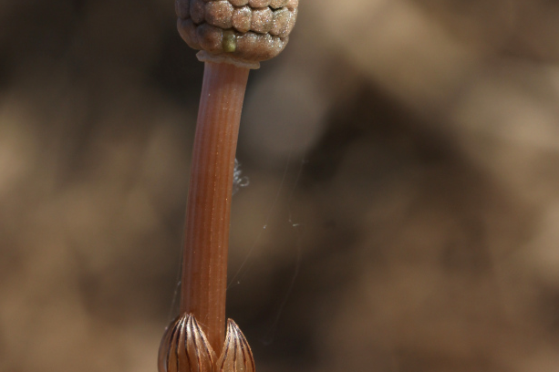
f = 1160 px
- lens-to-point at x=223, y=348 distance: 78 millimeters
- the ridged stem at x=212, y=200 camera distance: 79 millimeters
- camera depth of the point at x=232, y=33: 74 millimeters
- the point at x=212, y=131 camera depth: 79 millimeters
